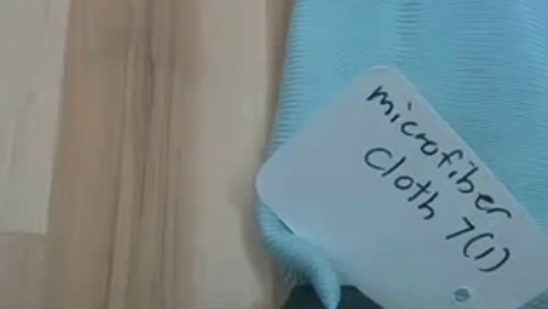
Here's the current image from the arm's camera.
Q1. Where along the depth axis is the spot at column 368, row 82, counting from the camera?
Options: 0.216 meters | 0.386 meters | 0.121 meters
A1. 0.121 meters

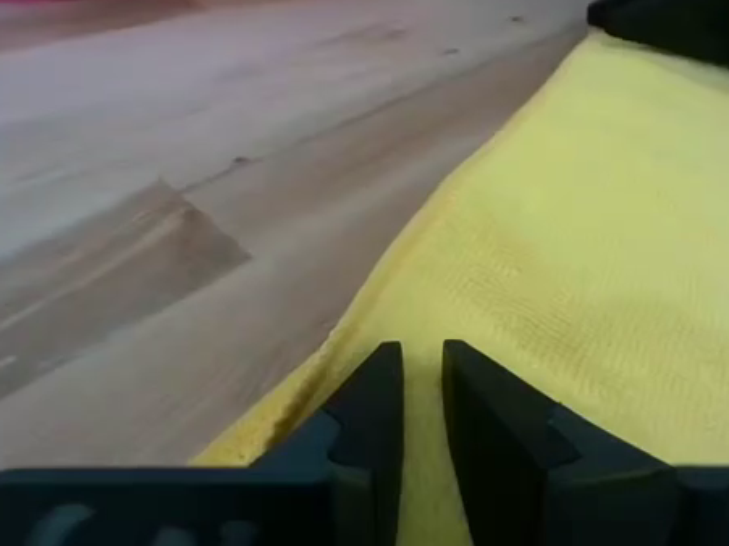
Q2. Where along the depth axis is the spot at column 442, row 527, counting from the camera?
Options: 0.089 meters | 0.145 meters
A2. 0.089 meters

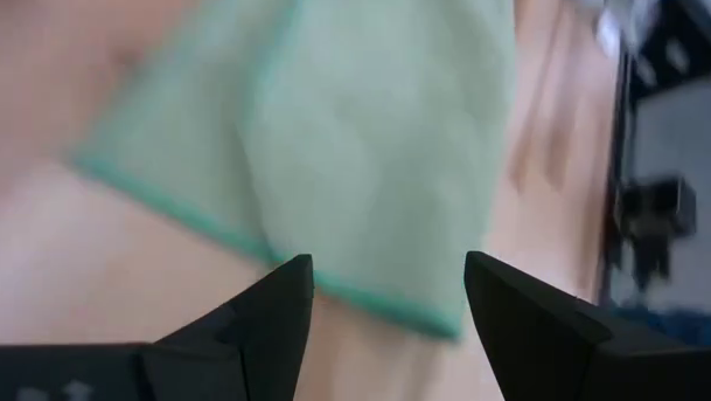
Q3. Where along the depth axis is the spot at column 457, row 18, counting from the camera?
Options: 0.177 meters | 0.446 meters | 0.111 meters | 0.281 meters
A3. 0.281 meters

